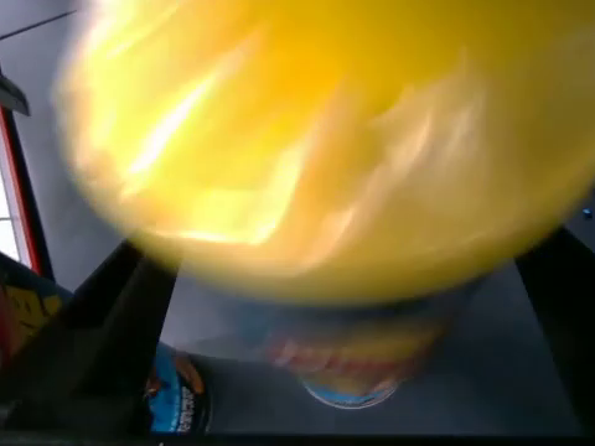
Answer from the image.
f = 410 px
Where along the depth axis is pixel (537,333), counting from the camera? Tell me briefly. The range from the camera to pixel (537,333) is 21.6 cm.
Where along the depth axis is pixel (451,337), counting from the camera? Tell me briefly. The range from the camera to pixel (451,337) is 21.9 cm.
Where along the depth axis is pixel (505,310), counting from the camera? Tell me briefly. The range from the camera to pixel (505,310) is 22.3 cm.
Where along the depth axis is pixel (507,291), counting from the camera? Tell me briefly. The range from the camera to pixel (507,291) is 22.8 cm.
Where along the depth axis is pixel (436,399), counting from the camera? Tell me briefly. The range from the camera to pixel (436,399) is 20.5 cm.
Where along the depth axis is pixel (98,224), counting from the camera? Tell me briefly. The range from the camera to pixel (98,224) is 28.2 cm.
